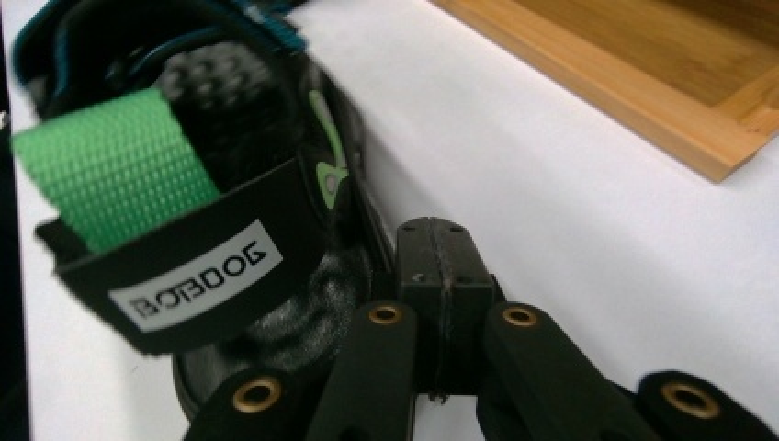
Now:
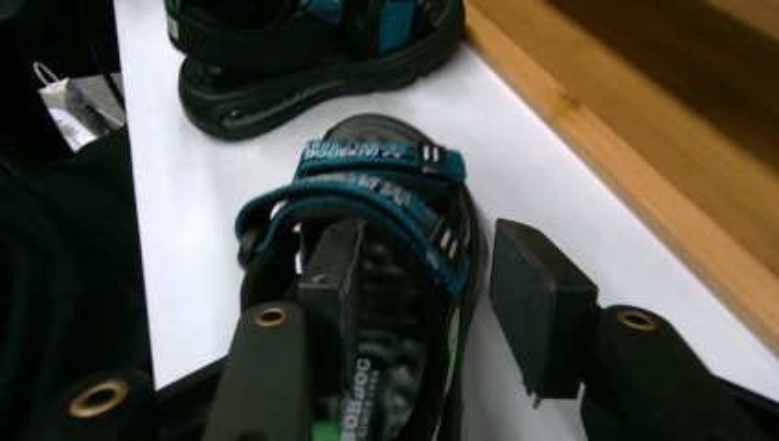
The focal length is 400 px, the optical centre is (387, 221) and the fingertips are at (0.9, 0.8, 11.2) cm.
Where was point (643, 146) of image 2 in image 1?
[539, 5]
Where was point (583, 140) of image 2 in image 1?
[476, 10]
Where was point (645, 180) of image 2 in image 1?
[541, 32]
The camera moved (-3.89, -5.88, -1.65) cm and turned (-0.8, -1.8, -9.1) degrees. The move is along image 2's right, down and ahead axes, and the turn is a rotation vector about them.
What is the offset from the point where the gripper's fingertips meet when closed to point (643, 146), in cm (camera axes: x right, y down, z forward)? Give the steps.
In image 1: (539, 5)
Lens distortion: small
With the camera's turn undone = (539, 5) rotated by (0.8, 1.8, 9.1) degrees = (588, 23)
Shift in y = 23 − 146 = -123 px
Pixels from centre = 23 − 221 = -198 px
Depth = (focal length × move down − pixels from centre × move ahead) / shift = (400 × (-5.88) − (-198) × (-1.65)) / (-123) = (-2352 − 326.7) / (-123) = -2678.7 / (-123) = 21.8 cm
Right of the camera ≈ 14.1 cm
Down from the camera ≈ -4.2 cm
Offset = (right, down, depth) − fingertips = (14.1, -4.2, 21.8) − (0.9, 0.8, 11.2) = (13.2, -5.0, 10.6) cm
Between the fingers? no
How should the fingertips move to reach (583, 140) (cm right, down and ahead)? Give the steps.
In image 1: (476, 10)
Lens distortion: small
With the camera's turn undone = (476, 10) rotated by (0.8, 1.8, 9.1) degrees = (523, 19)
Shift in y = 19 − 140 = -121 px
Pixels from centre = 19 − 221 = -202 px
Depth = (focal length × move down − pixels from centre × move ahead) / shift = (400 × (-5.88) − (-202) × (-1.65)) / (-121) = (-2352 − 333.3) / (-121) = -2685.3 / (-121) = 22.2 cm
Right of the camera = (x − centre x) × depth / focal length = (583 − 387) × 22.2 / 400 = 10.9 cm
Down from the camera = (y − centre y) × depth / focal length = (140 − 221) × 22.2 / 400 = -4.5 cm
Offset = (right, down, depth) − fingertips = (10.9, -4.5, 22.2) − (0.9, 0.8, 11.2) = (10.0, -5.3, 11.0) cm
Between the fingers? no
